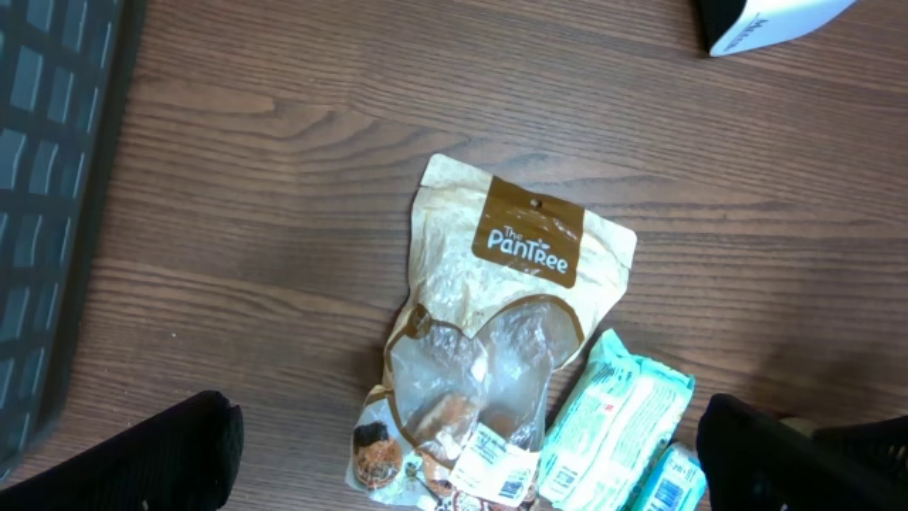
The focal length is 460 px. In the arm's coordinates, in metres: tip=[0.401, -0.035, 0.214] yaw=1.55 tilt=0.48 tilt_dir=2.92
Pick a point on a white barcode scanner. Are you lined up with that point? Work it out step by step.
White barcode scanner: at (745, 23)
Where the gripper would land: (421, 314)
Gap right in the picture ≈ 0.200 m
Gap up in the picture ≈ 0.185 m
Picture right, in the arm's axes = (cos(yaw), sin(yaw)) = (cos(1.55), sin(1.55)) = (0.021, 1.000)
Picture up, in the arm's axes = (-sin(yaw), cos(yaw)) = (-1.000, 0.021)
Move = gap right * picture right + gap up * picture up = 0.200 * (0.021, 1.000) + 0.185 * (-1.000, 0.021) = (-0.181, 0.204) m
Goal = tip + move = (0.401, -0.035) + (-0.181, 0.204) = (0.220, 0.169) m
Length of the move = sqrt((-0.181)^2 + 0.204^2) = 0.273 m
Lined up (within 0.02 m)? 0.273 >= 0.02, so no
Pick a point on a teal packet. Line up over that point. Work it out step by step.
Teal packet: at (629, 399)
Where the gripper would land: (421, 314)
Gap right in the picture ≈ 0.136 m
Gap up in the picture ≈ -0.055 m
Picture right, in the arm's axes = (cos(yaw), sin(yaw)) = (cos(1.55), sin(1.55)) = (0.021, 1.000)
Picture up, in the arm's axes = (-sin(yaw), cos(yaw)) = (-1.000, 0.021)
Move = gap right * picture right + gap up * picture up = 0.136 * (0.021, 1.000) + (-0.055) * (-1.000, 0.021) = (0.058, 0.135) m
Goal = tip + move = (0.401, -0.035) + (0.058, 0.135) = (0.459, 0.100) m
Length of the move = sqrt(0.058^2 + 0.135^2) = 0.147 m
Lined up before the move (within 0.02 m)? 0.147 >= 0.02, so no
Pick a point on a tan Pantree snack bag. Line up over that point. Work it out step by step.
Tan Pantree snack bag: at (521, 260)
Where the gripper would land: (421, 314)
Gap right in the picture ≈ 0.061 m
Gap up in the picture ≈ 0.034 m
Picture right, in the arm's axes = (cos(yaw), sin(yaw)) = (cos(1.55), sin(1.55)) = (0.021, 1.000)
Picture up, in the arm's axes = (-sin(yaw), cos(yaw)) = (-1.000, 0.021)
Move = gap right * picture right + gap up * picture up = 0.061 * (0.021, 1.000) + 0.034 * (-1.000, 0.021) = (-0.033, 0.062) m
Goal = tip + move = (0.401, -0.035) + (-0.033, 0.062) = (0.368, 0.027) m
Length of the move = sqrt((-0.033)^2 + 0.062^2) = 0.070 m
Lined up before the move (within 0.02 m)? 0.070 >= 0.02, so no
